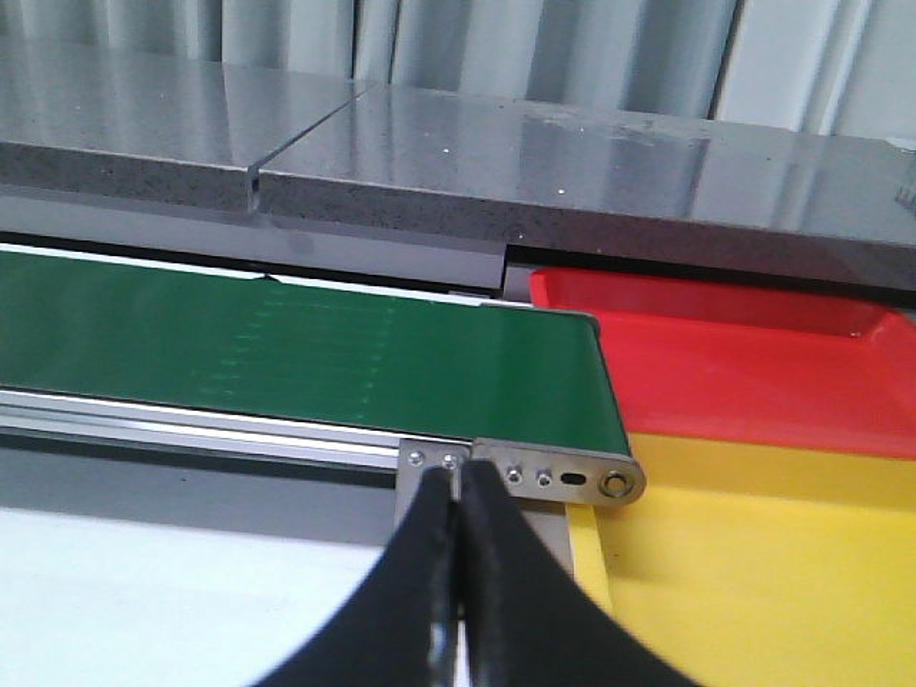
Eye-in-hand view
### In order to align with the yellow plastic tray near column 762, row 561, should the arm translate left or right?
right

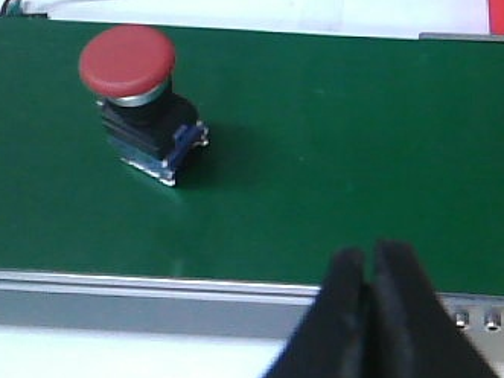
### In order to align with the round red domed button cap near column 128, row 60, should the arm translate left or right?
left

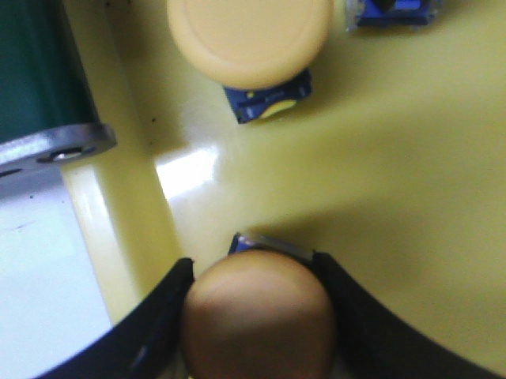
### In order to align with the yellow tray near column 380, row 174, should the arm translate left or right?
right

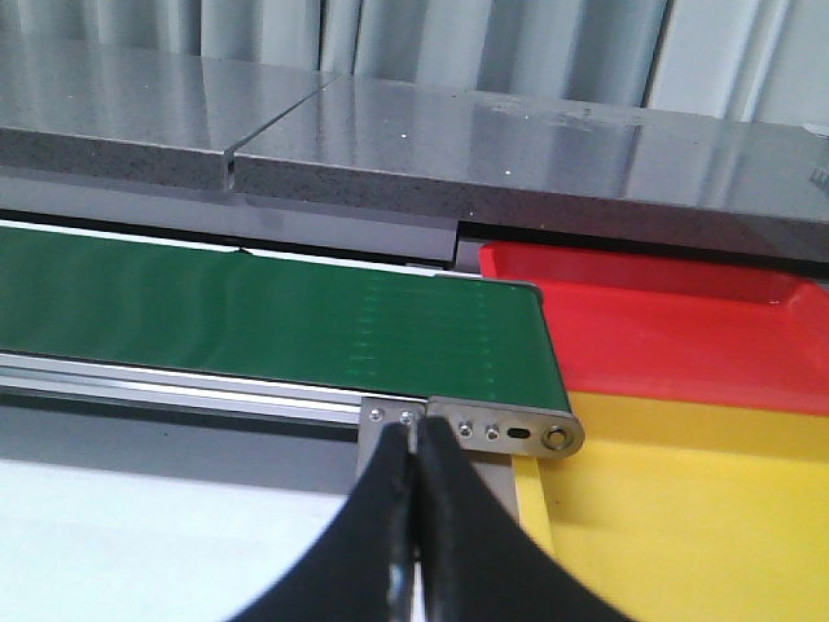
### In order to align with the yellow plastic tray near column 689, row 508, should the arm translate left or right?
right

